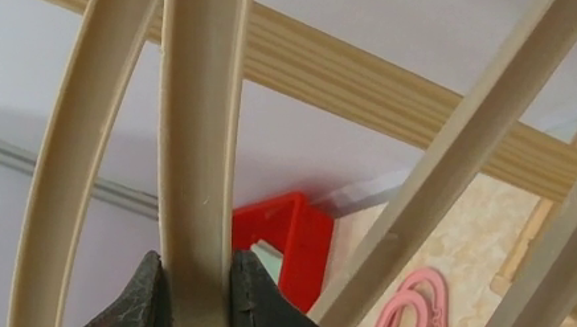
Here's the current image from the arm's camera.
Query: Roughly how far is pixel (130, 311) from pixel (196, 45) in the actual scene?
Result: Pixel (130, 311) and pixel (196, 45) are 5.1 cm apart.
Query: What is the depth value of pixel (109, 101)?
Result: Looking through the camera, pixel (109, 101) is about 17.4 cm away.
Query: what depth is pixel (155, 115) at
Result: The camera is separated from pixel (155, 115) by 77.7 cm.
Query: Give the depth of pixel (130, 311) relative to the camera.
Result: Pixel (130, 311) sits 9.5 cm from the camera.
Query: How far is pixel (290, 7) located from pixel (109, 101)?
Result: The real-world distance between pixel (290, 7) and pixel (109, 101) is approximately 39.5 cm.
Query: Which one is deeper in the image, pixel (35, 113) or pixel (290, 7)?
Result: Seen from the camera, of pixel (290, 7) and pixel (35, 113) the further one is pixel (35, 113).
